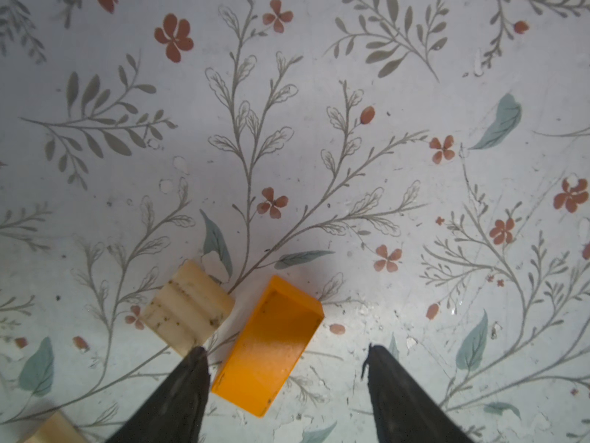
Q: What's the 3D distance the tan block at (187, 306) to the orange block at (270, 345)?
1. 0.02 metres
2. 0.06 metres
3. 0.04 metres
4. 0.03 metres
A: 3. 0.04 metres
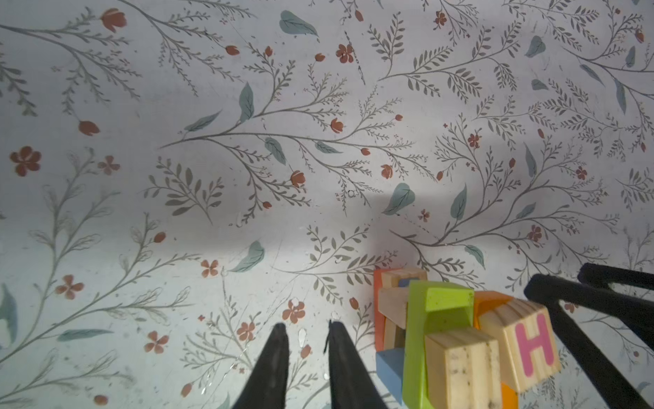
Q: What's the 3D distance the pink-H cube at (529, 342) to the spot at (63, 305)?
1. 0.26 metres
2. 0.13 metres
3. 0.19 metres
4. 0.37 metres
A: 1. 0.26 metres
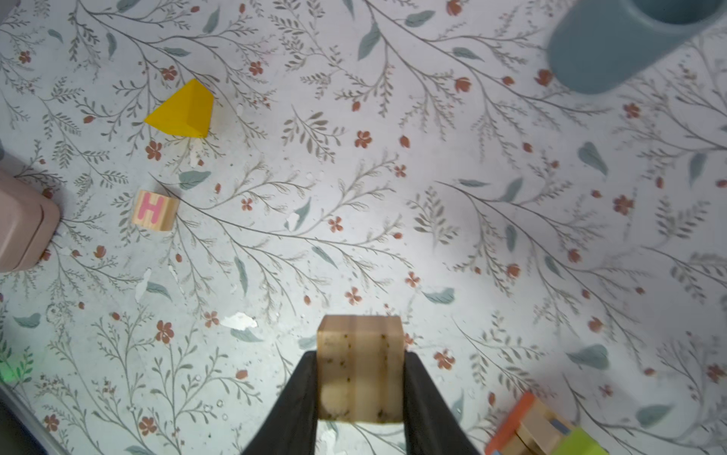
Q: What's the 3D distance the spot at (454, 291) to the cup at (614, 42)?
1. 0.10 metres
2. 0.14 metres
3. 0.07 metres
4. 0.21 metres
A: 4. 0.21 metres
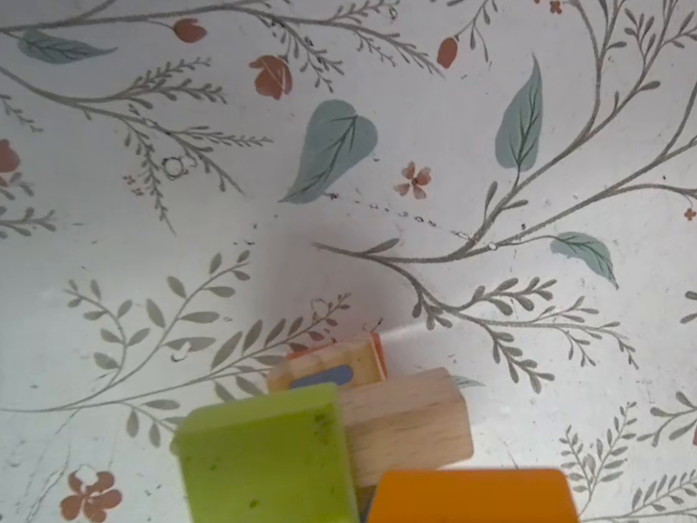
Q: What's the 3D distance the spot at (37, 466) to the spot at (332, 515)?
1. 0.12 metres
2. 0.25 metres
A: 1. 0.12 metres
